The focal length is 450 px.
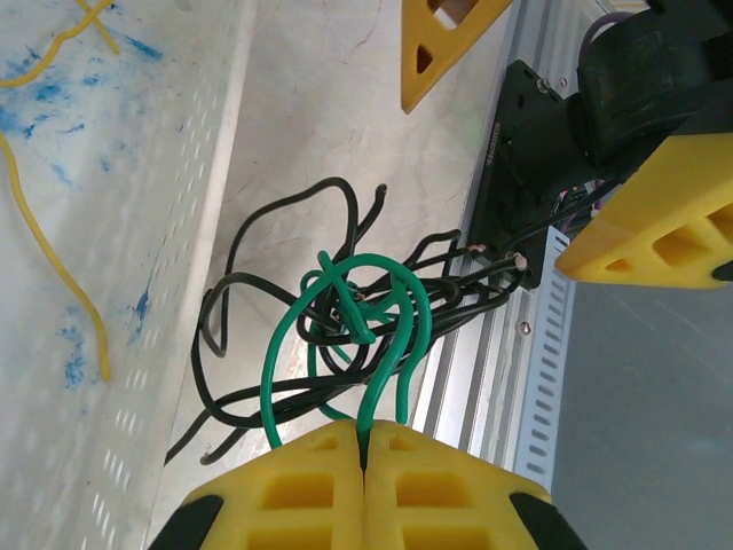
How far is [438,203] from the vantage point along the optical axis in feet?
1.033

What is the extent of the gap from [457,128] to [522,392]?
7.92 inches

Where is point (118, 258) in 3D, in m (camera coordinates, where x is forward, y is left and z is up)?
(0.199, 0.108, 0.008)

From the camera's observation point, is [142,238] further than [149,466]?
Yes

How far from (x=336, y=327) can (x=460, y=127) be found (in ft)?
0.852

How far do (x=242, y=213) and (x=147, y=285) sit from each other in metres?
0.064

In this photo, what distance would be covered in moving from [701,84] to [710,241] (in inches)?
6.99

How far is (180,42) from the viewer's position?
0.235 m

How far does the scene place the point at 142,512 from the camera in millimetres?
117

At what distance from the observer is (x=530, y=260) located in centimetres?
34.7

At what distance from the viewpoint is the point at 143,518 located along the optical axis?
11.7 cm

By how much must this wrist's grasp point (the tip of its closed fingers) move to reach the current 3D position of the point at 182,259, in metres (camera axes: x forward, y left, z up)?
(0.057, 0.060, 0.041)

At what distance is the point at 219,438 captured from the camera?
0.684 ft

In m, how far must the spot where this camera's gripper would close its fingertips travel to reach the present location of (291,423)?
0.146

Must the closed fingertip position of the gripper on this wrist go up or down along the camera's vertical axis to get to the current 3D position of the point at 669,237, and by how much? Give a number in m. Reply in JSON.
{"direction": "up", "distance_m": 0.046}

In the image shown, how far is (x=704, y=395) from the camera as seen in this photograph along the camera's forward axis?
45.4 centimetres

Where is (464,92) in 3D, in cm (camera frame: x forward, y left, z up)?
(35.5, -8.3, 14.6)

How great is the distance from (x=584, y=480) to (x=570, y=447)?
0.094 feet

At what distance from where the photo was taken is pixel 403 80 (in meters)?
0.120

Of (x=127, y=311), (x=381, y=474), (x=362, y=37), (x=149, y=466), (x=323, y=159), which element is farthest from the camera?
(x=362, y=37)

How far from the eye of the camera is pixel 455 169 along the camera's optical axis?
33.1 centimetres

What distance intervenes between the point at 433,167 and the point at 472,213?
45mm

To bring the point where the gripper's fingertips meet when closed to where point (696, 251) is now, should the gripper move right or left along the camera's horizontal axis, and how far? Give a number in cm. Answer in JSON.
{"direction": "right", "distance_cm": 8.7}

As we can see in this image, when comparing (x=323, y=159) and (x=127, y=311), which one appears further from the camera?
(x=323, y=159)

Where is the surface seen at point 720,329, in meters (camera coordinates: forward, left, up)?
(0.503, -0.408, -0.060)

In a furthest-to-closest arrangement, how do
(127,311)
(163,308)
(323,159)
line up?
(323,159) > (127,311) > (163,308)

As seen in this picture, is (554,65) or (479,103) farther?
(554,65)
